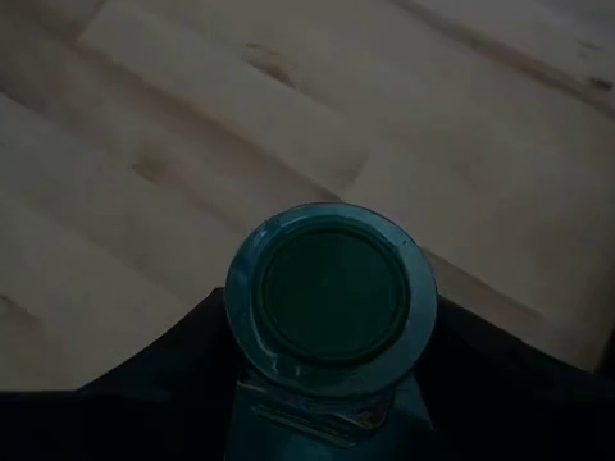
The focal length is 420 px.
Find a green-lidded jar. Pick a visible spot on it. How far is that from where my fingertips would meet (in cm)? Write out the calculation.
Where the fingertips would meet: at (330, 305), depth ≈ 10.9 cm
Green-lidded jar: at (331, 299), depth ≈ 8.1 cm
Ahead = object depth - fingertip depth = 8.1 - 10.9 = -2.8 cm
Right of the fingertips ≈ -0.3 cm
Down from the fingertips ≈ -0.6 cm
Straight-line distance = sqrt(ahead^2 + right^2 + down^2) = sqrt((-2.8)^2 + (-0.3)^2 + (-0.6)^2) = 2.9 cm
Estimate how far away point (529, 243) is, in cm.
23.8
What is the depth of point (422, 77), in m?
0.26
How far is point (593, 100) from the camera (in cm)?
25.9
